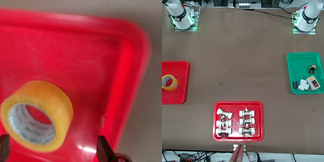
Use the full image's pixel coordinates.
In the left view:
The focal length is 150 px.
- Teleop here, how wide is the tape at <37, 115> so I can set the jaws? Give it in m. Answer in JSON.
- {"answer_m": 0.101}
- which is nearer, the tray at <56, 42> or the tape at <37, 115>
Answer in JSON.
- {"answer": "tray"}
